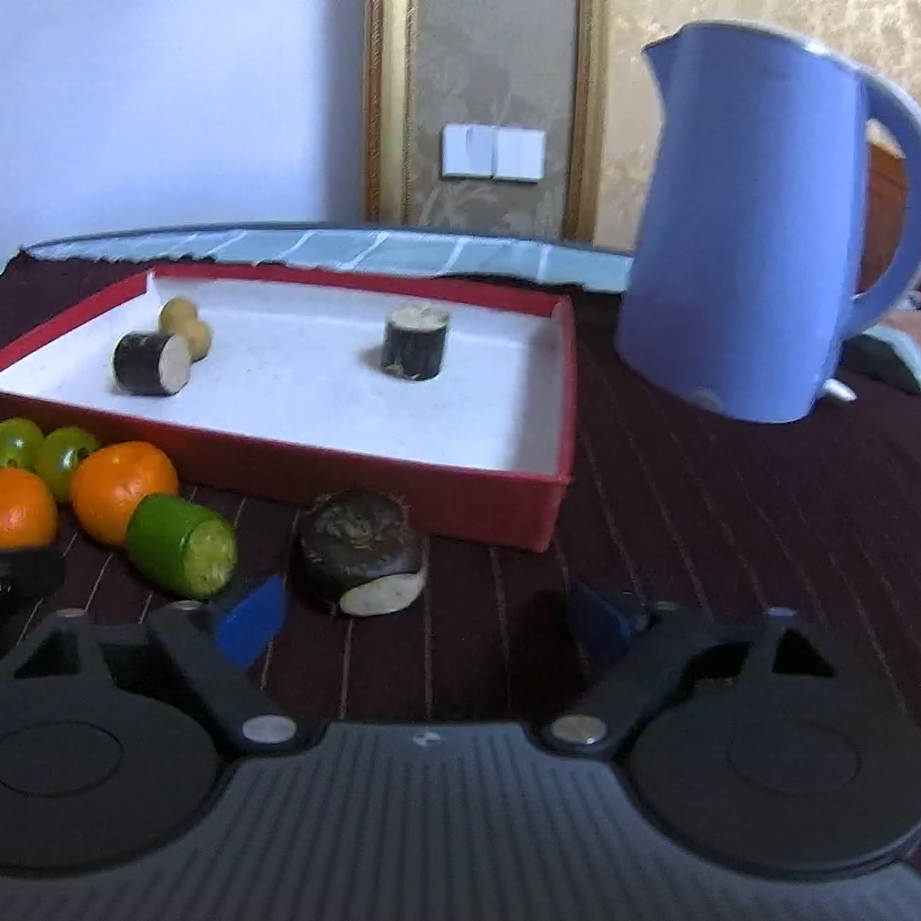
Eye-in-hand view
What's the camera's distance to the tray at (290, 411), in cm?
Its depth is about 25.4 centimeters.

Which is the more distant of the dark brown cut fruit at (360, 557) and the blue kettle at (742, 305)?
The blue kettle is further.

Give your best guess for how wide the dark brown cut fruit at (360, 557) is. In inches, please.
Looks like 1.5 inches.

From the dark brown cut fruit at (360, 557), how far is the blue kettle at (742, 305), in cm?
Looks like 24.0 centimeters.

